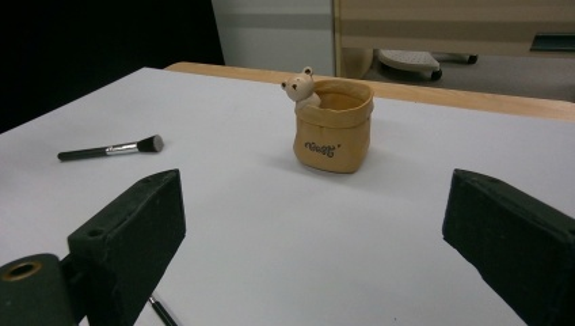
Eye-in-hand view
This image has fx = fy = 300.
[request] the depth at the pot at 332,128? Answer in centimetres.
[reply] 27.7 centimetres
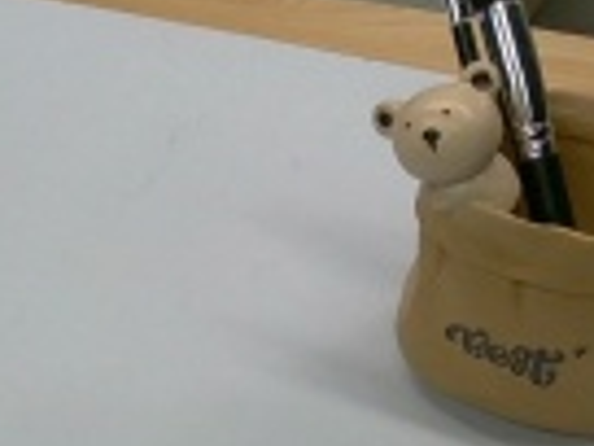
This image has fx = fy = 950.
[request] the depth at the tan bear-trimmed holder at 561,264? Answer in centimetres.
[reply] 23.7 centimetres
